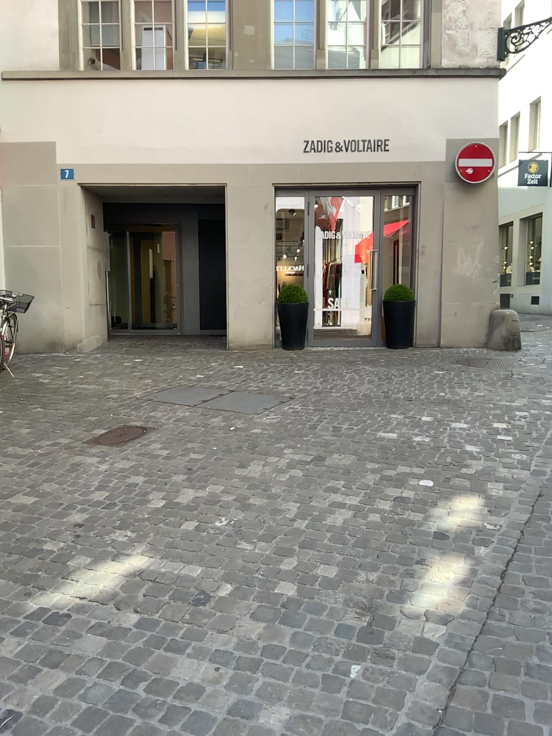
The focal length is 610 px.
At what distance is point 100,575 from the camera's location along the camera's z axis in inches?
106

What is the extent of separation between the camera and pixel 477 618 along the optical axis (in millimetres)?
2326

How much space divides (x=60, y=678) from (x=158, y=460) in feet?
7.10

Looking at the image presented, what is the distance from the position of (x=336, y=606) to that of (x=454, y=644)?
0.47 m

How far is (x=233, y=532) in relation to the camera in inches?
122

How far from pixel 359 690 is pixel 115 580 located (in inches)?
46.9

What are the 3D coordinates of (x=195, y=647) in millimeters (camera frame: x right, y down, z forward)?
(-294, 1011, 2199)

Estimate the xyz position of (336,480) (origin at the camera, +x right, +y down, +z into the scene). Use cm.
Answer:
(36, 70, 376)

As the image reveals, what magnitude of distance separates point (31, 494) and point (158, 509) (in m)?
0.83

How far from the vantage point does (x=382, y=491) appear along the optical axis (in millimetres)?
3574

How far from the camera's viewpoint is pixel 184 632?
7.48 ft

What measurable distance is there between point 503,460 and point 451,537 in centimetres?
125

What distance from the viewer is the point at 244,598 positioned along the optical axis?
2.50 metres

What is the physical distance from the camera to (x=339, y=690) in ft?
6.45

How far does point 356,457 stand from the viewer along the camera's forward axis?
13.7ft

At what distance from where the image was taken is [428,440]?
178 inches

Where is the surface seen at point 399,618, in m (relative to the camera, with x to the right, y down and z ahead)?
(0.47, 0.97, 2.34)
